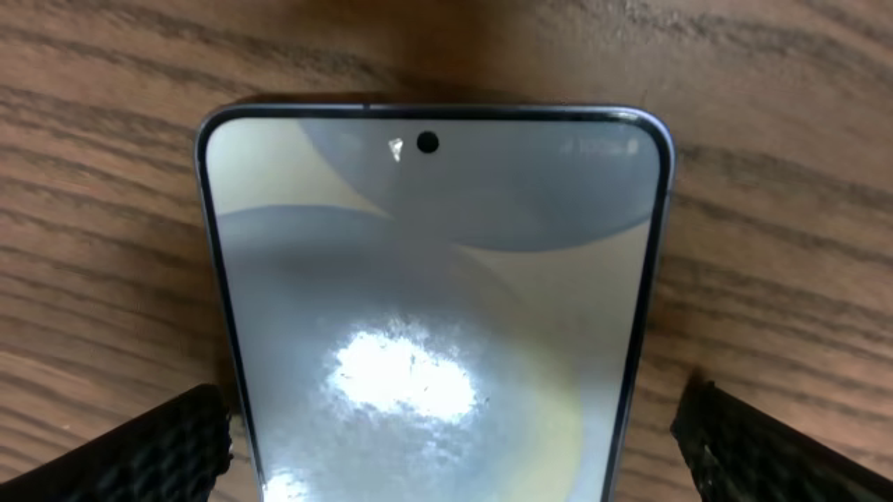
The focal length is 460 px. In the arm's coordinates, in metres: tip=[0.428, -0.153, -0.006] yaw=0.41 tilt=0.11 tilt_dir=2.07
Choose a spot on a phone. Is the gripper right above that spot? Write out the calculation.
Phone: at (436, 232)
Where the gripper would land: (443, 412)
Error right in the image ≈ -0.001 m
Error up in the image ≈ 0.040 m
Image right, in the arm's axes = (cos(yaw), sin(yaw)) = (cos(0.41), sin(0.41)) = (0.917, 0.399)
Image up, in the arm's axes = (-sin(yaw), cos(yaw)) = (-0.399, 0.917)
Move = error right * image right + error up * image up = -0.001 * (0.917, 0.399) + 0.040 * (-0.399, 0.917) = (-0.017, 0.036) m
New position = tip + move = (0.428, -0.153) + (-0.017, 0.036) = (0.411, -0.117) m
Length of the move = sqrt((-0.017)^2 + 0.036^2) = 0.040 m
Lined up (within 0.02 m)? 0.040 >= 0.02, so no
